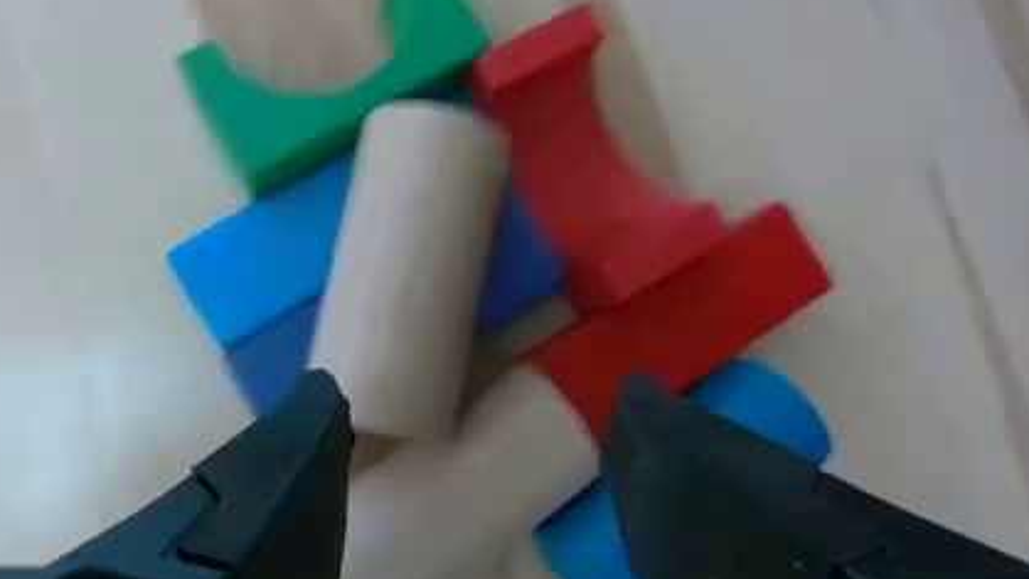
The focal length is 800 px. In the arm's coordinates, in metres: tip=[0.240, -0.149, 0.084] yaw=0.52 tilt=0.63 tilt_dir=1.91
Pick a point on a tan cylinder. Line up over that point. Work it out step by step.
Tan cylinder: pixel (397, 319)
Going straight down, the gripper lands at: (434, 431)
Error right in the image ≈ -0.007 m
Error up in the image ≈ 0.020 m
Image right, in the arm's axes = (cos(yaw), sin(yaw)) = (cos(0.52), sin(0.52)) = (0.868, 0.497)
Image up, in the arm's axes = (-sin(yaw), cos(yaw)) = (-0.497, 0.868)
Move = error right × image right + error up × image up = -0.007 × (0.868, 0.497) + 0.020 × (-0.497, 0.868) = (-0.016, 0.014) m
Goal = tip + move = (0.240, -0.149) + (-0.016, 0.014) = (0.224, -0.135) m
Length of the move = √((-0.016)² + 0.014²) = 0.021 m
Lined up before the move (within 0.02 m)? 0.021 ≥ 0.02, so no
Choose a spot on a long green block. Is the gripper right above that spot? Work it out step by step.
Long green block: pixel (281, 129)
Going straight down, the gripper lands at: (434, 431)
Error right in the image ≈ -0.029 m
Error up in the image ≈ 0.059 m
Image right, in the arm's axes = (cos(yaw), sin(yaw)) = (cos(0.52), sin(0.52)) = (0.868, 0.497)
Image up, in the arm's axes = (-sin(yaw), cos(yaw)) = (-0.497, 0.868)
Move = error right × image right + error up × image up = -0.029 × (0.868, 0.497) + 0.059 × (-0.497, 0.868) = (-0.054, 0.037) m
Goal = tip + move = (0.240, -0.149) + (-0.054, 0.037) = (0.186, -0.112) m
Length of the move = √((-0.054)² + 0.037²) = 0.065 m
Lined up (within 0.02 m)? 0.065 ≥ 0.02, so no
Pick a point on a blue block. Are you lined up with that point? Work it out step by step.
Blue block: pixel (747, 390)
Going straight down, the gripper lands at: (434, 431)
Error right in the image ≈ 0.070 m
Error up in the image ≈ 0.009 m
Image right, in the arm's axes = (cos(yaw), sin(yaw)) = (cos(0.52), sin(0.52)) = (0.868, 0.497)
Image up, in the arm's axes = (-sin(yaw), cos(yaw)) = (-0.497, 0.868)
Move = error right × image right + error up × image up = 0.070 × (0.868, 0.497) + 0.009 × (-0.497, 0.868) = (0.056, 0.043) m
Goal = tip + move = (0.240, -0.149) + (0.056, 0.043) = (0.296, -0.106) m
Length of the move = √(0.056² + 0.043²) = 0.071 m
Lined up (within 0.02 m)? 0.071 ≥ 0.02, so no
